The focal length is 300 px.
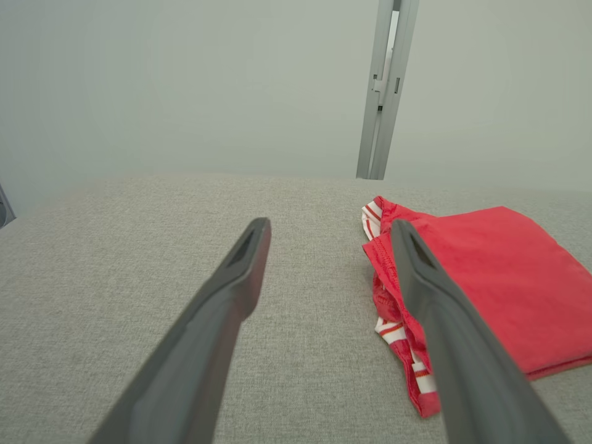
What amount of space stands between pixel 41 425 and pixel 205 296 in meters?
0.20

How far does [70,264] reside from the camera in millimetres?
302

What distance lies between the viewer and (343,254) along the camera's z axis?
1.013 ft

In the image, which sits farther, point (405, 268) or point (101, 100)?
point (101, 100)

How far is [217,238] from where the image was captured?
0.33 m

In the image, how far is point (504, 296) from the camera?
227 millimetres

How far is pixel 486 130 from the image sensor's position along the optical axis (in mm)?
724

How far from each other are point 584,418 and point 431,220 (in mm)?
188

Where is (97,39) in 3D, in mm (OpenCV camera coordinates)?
(-440, -405, 672)

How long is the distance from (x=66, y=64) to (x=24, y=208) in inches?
18.05

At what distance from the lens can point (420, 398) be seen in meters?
0.19

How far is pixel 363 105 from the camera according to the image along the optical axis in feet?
2.35

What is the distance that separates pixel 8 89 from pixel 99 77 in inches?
9.29

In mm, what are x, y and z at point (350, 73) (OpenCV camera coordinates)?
(128, -347, 680)

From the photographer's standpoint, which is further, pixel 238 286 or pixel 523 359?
pixel 523 359

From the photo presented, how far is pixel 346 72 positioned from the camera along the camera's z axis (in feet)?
2.23

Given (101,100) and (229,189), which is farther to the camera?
(101,100)

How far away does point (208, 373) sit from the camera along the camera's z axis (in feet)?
0.21

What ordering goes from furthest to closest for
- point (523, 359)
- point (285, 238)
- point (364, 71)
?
point (364, 71) → point (285, 238) → point (523, 359)

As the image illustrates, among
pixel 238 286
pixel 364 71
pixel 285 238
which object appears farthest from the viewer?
pixel 364 71

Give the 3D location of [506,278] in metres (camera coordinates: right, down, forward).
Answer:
(0.179, 0.048, 0.240)

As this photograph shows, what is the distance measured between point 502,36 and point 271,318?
0.78m

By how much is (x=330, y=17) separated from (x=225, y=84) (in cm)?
27.8
